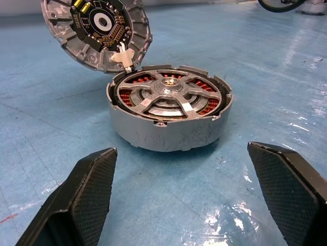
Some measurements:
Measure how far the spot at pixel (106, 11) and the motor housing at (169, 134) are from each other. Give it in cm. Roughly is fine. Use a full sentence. The segment joining the spot at pixel (106, 11) and the motor housing at (169, 134) has a length of 12 centimetres.
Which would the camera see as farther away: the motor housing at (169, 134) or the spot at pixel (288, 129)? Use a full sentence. Depth comparison of the motor housing at (169, 134) and the spot at pixel (288, 129): the farther is the spot at pixel (288, 129).
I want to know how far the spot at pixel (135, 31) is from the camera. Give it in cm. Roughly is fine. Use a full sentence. The distance between the lens and the spot at pixel (135, 31) is 18 centimetres.
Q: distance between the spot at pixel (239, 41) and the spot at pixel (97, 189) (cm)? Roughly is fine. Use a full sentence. The distance from the spot at pixel (239, 41) to the spot at pixel (97, 189) is 38 centimetres.
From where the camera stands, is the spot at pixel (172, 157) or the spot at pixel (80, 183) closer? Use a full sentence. Depth-wise, of the spot at pixel (172, 157) and the spot at pixel (80, 183), the nearer is the spot at pixel (80, 183).
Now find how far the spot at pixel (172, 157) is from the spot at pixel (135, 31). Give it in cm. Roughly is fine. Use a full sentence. The spot at pixel (135, 31) and the spot at pixel (172, 157) sit about 12 centimetres from each other.
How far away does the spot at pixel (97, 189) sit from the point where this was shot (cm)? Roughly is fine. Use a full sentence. The spot at pixel (97, 189) is at a depth of 8 centimetres.
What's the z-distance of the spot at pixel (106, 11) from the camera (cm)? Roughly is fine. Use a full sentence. The distance from the camera to the spot at pixel (106, 11) is 17 centimetres.
